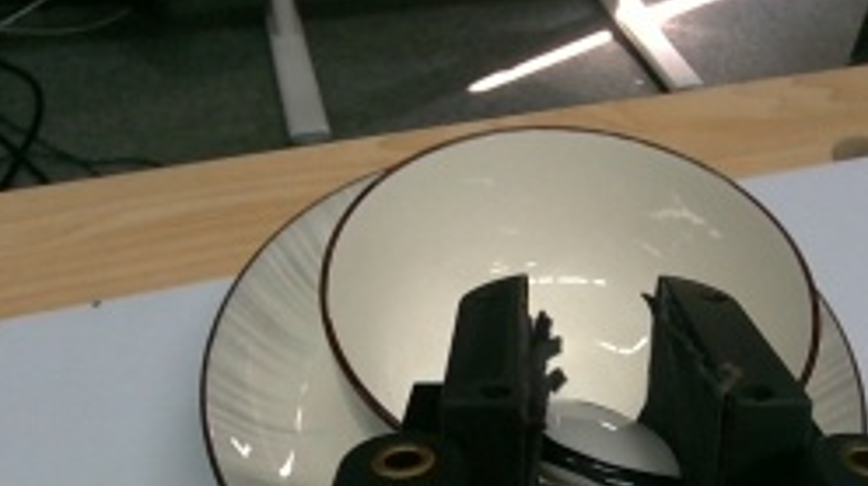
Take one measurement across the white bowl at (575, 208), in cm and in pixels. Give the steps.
True size: about 11.3 cm
Opposite edges: (322, 279), (805, 265)
Size in the image = sqrt((805 - 322)^2 + (279 - 265)^2) = 483 px
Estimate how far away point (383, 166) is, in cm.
34.5
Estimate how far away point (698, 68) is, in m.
1.61
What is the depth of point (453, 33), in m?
1.66
